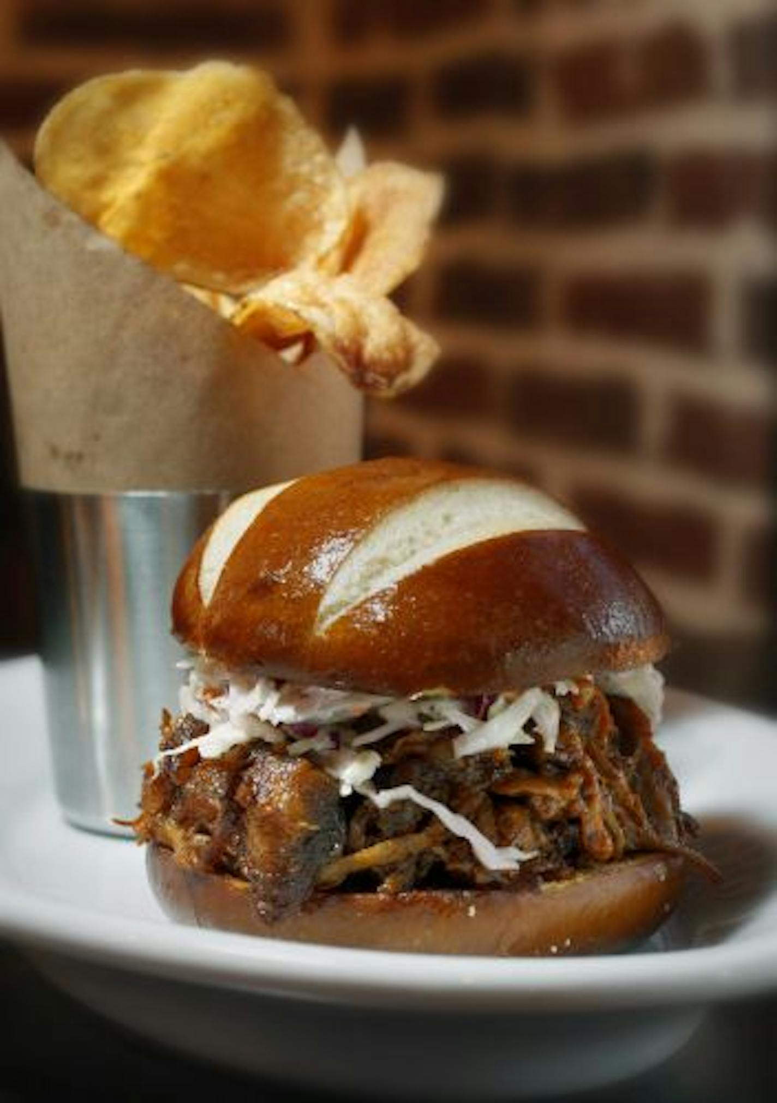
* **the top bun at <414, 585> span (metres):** 0.10
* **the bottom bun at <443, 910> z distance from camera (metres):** 0.53
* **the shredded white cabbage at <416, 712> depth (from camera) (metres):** 0.54
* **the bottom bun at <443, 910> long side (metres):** 0.10
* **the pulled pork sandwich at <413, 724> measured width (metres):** 0.11
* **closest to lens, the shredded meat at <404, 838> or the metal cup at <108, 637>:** shredded meat
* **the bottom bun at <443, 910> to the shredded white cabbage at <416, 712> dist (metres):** 0.04
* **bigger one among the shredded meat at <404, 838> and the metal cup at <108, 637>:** shredded meat
